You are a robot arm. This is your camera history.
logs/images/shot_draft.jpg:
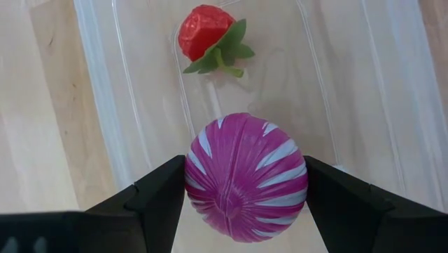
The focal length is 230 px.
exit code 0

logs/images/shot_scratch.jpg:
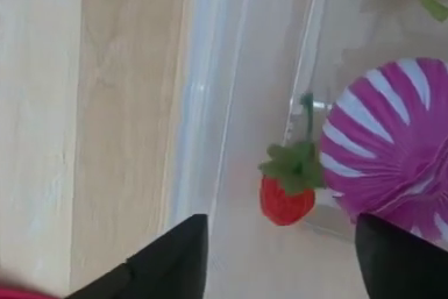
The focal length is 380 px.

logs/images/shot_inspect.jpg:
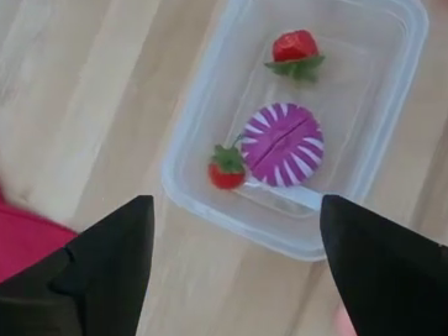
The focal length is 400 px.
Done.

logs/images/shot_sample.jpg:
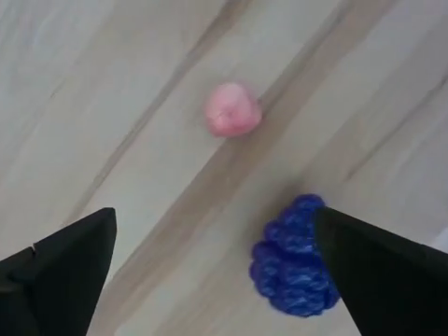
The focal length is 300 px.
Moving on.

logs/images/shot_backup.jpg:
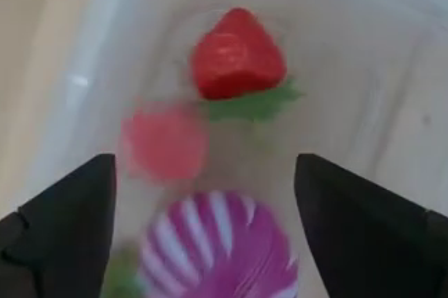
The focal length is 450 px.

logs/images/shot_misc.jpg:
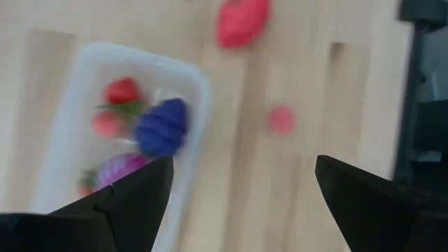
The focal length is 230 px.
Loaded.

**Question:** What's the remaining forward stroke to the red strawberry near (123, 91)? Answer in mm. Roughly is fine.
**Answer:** Roughly 121 millimetres ahead of the tips.

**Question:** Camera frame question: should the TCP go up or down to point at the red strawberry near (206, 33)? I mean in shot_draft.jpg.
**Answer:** I'd say up.

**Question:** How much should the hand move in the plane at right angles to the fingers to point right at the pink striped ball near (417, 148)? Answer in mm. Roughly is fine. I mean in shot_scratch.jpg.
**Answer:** Just 33 millimetres to the right and 27 millimetres up.

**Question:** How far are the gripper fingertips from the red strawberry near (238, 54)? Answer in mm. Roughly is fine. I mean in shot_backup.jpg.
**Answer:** It's 50 millimetres.

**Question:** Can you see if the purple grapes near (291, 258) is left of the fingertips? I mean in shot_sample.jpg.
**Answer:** no

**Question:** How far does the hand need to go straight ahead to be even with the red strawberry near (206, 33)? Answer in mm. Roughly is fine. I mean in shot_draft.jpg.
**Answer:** The red strawberry near (206, 33): 26 millimetres.

